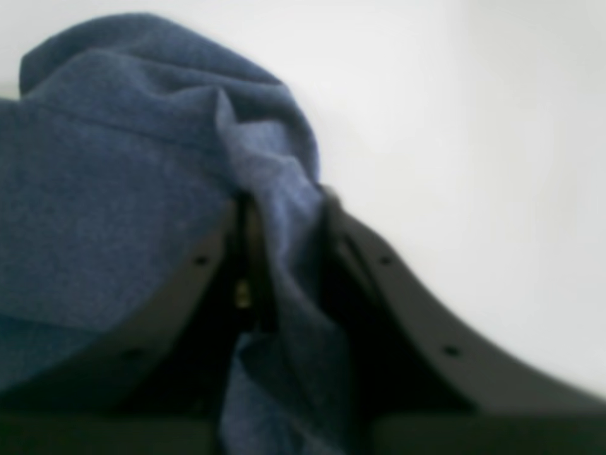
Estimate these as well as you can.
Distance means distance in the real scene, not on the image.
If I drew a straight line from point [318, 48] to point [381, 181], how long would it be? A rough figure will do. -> 73 millimeters
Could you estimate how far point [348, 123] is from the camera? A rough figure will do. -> 166 millimeters
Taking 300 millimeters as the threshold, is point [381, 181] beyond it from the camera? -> no
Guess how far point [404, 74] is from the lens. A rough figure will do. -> 159 millimeters
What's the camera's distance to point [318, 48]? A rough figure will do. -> 171 millimeters
